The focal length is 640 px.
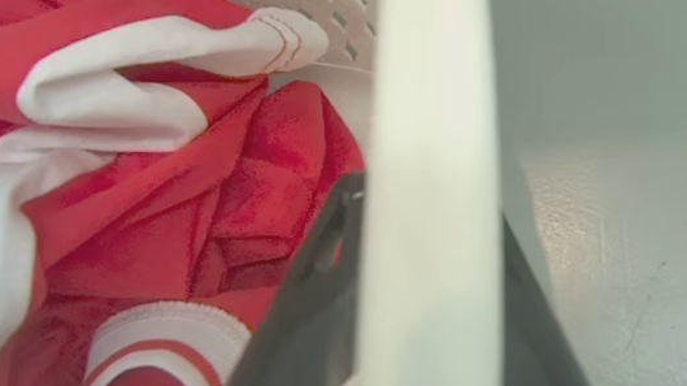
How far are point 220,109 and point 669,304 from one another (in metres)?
0.146

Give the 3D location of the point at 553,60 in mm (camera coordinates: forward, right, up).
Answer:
(218, 75, 47)

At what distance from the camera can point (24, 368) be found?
16.4 centimetres

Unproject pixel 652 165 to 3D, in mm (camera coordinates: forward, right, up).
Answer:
(199, 102, 9)

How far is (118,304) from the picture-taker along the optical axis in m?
0.172

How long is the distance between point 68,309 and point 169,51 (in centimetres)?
6.9

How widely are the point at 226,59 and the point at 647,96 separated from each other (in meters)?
0.137

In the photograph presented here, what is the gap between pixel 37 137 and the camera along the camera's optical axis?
0.163 meters

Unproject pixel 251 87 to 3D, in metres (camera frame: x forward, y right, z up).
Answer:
(0.190, -0.026, 0.031)

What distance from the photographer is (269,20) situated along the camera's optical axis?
18.7 centimetres

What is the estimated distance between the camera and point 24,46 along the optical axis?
163 mm

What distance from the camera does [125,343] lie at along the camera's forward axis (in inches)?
6.53

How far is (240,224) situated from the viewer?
181 millimetres

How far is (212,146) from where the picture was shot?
0.176m

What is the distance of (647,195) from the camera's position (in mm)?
197
